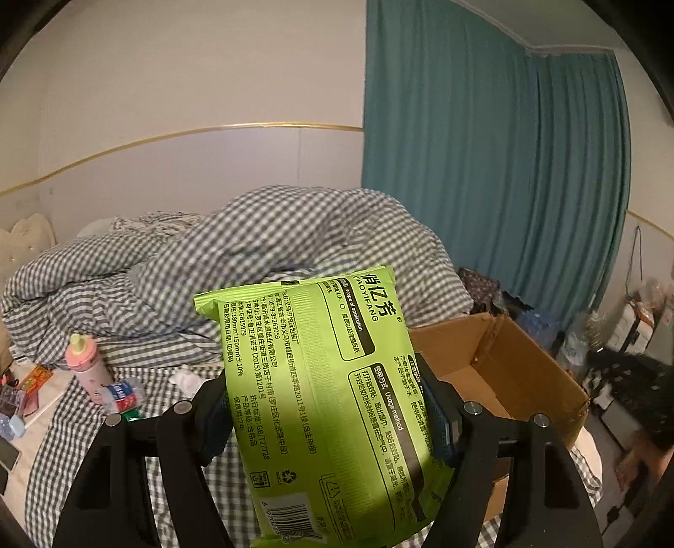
### What is the distance between the camera and the checked bedding at column 236, row 253?
1: 451 mm 2: 247 mm 3: 823 mm
1

### Seen from the camera, which is farther off, the open cardboard box at column 527, row 363 or the point at column 492, row 345?
1: the open cardboard box at column 527, row 363 2: the point at column 492, row 345
2

### quick check: the point at column 482, row 363 or the point at column 390, row 137 closer to cam?
1: the point at column 482, row 363 2: the point at column 390, row 137
1

### Which is nearer to the camera, would you say: the point at column 204, row 309 or the point at column 278, row 123?
1: the point at column 204, row 309 2: the point at column 278, row 123
1

### If I'm looking through this camera, how far away is the point at column 151, row 172?
1: 1013 mm 2: 576 mm
1

### How far does the checked bedding at column 236, row 253 sit from the open cardboard box at column 527, row 363?
1: 89 mm 2: 166 mm 3: 574 mm 4: 309 mm
3

### distance from camera to the point at column 262, row 446?
1: 76 mm 2: 120 mm
1

